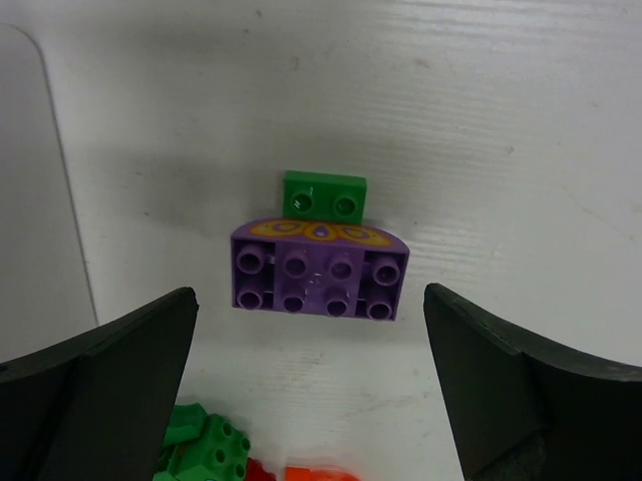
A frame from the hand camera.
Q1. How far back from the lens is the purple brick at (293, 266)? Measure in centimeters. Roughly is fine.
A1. about 14 cm

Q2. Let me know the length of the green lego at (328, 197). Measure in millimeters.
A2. about 31 mm

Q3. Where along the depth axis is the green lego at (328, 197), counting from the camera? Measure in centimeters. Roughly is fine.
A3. about 15 cm

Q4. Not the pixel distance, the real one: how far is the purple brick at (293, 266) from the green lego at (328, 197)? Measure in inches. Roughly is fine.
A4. about 1 in

